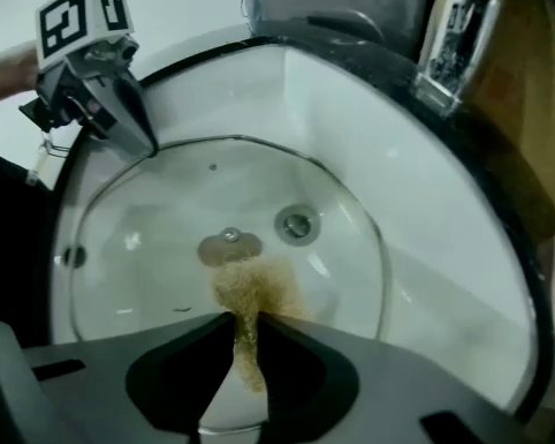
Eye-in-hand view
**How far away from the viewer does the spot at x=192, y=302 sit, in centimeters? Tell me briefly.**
Depth: 15.4 cm.

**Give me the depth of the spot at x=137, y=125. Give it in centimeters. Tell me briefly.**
Maybe 13.0 cm.

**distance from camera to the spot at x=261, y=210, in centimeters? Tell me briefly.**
23.2 cm from the camera.

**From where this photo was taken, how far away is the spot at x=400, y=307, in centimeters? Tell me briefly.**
About 15.2 cm.

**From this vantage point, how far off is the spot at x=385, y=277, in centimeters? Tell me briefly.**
Depth: 17.1 cm.

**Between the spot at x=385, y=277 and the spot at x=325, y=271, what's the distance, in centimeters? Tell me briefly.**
It's about 6.5 cm.

